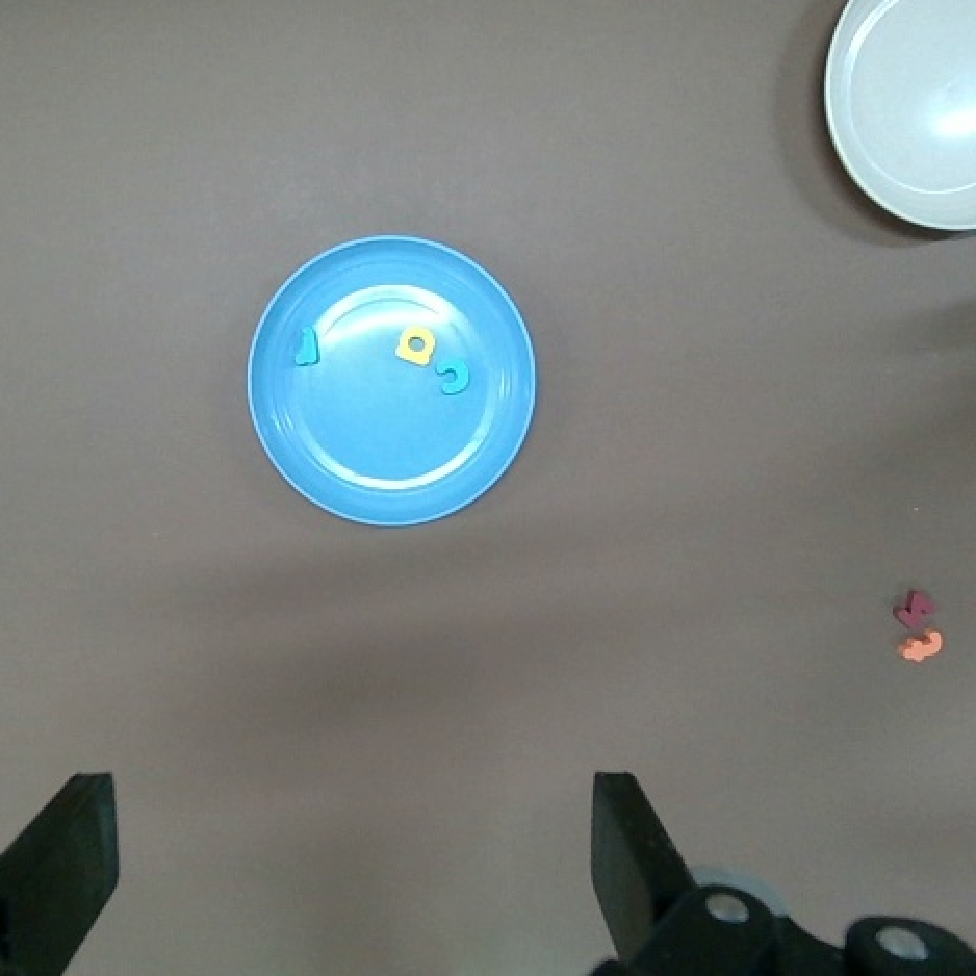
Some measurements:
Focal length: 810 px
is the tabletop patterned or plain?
The tabletop is a plain grey-brown with no obvious pattern.
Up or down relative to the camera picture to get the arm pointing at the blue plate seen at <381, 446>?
up
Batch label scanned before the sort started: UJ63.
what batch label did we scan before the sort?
The batch label scanned was UJ63.
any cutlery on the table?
No, none in view.
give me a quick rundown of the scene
A blue plate sits on a grey-brown surface with two teal pieces and a yellow one on it, and a pale plate is partly visible at the top right. A dark red piece and an orange piece lie together on the surface at the right. Dark gripper fingers show at the bottom.
